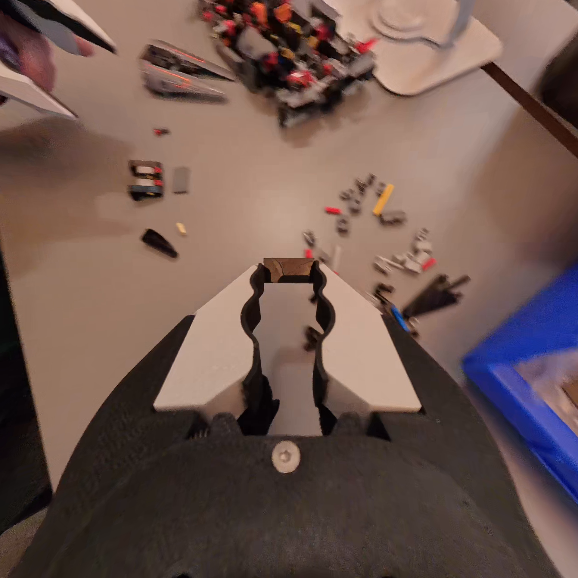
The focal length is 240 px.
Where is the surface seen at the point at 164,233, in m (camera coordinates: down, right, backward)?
(-0.057, -0.127, -0.247)

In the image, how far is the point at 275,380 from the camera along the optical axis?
207 mm

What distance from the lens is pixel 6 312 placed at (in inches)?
9.62

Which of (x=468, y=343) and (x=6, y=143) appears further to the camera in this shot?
(x=6, y=143)

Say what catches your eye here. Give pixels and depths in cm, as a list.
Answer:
- white board (422, 47): 30.6 cm
- yellow beam (383, 199): 24.7 cm

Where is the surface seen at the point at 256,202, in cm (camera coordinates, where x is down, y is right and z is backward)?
(-9.1, -3.4, -25.5)

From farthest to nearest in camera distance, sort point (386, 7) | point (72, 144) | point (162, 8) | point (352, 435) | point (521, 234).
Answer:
point (162, 8), point (386, 7), point (72, 144), point (521, 234), point (352, 435)

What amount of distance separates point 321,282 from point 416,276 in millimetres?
152

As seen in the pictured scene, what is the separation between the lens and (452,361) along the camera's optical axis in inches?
8.19

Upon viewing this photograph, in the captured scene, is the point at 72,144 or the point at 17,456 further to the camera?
the point at 72,144

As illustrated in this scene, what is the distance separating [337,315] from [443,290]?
176 millimetres

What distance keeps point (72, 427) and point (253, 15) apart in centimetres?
44.6

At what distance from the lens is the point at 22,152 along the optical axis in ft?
0.912

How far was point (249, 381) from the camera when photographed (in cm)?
7.0

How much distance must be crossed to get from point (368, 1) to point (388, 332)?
482 mm

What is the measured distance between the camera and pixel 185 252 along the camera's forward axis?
0.241 m

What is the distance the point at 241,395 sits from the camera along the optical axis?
0.228 ft

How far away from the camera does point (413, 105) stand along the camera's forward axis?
28.6 centimetres
